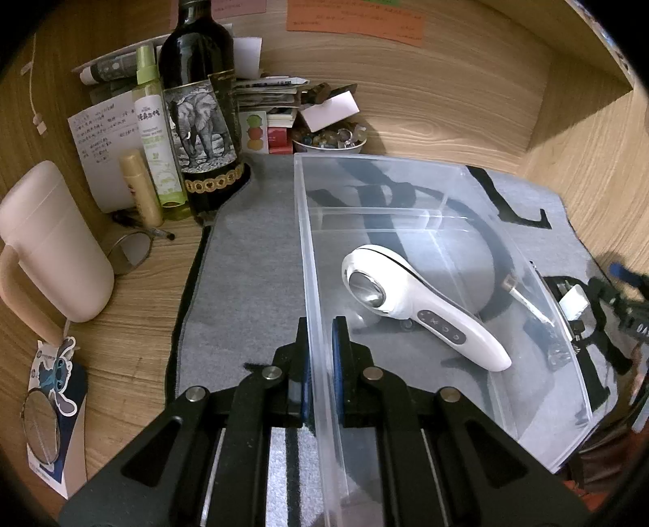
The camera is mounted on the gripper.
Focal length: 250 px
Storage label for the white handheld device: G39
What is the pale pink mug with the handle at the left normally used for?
Holding drinks
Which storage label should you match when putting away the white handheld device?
The white handheld device goes to the spot labelled G39.
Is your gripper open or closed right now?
Open
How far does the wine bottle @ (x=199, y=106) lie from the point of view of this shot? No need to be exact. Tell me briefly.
Approximately 15 cm.
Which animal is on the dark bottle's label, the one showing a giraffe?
The label on the dark bottle shows an elephant, not a giraffe.
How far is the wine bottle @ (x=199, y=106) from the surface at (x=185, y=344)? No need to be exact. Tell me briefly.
That's roughly 19 cm.
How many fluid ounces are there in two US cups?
16 fluid ounces
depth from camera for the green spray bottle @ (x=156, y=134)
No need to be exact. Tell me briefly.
Estimated at 18 cm.
